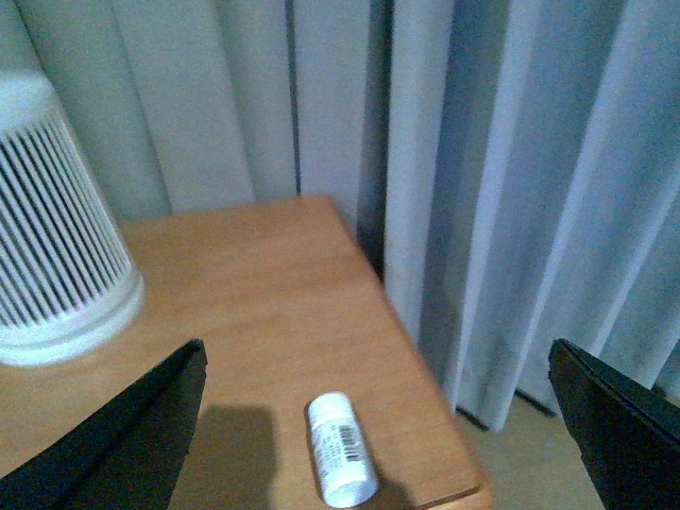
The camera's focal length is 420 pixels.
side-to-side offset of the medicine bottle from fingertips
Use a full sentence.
With respect to the gripper tips, the lateral displacement of the medicine bottle is 0.7 cm to the left.
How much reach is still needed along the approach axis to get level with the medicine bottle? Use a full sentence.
The forward offset of the medicine bottle from the gripper's fingertips along the gripper's pointing direction is 7.5 cm.
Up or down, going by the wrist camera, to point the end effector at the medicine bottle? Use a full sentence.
In the gripper's camera frame, the direction toward the medicine bottle is down.
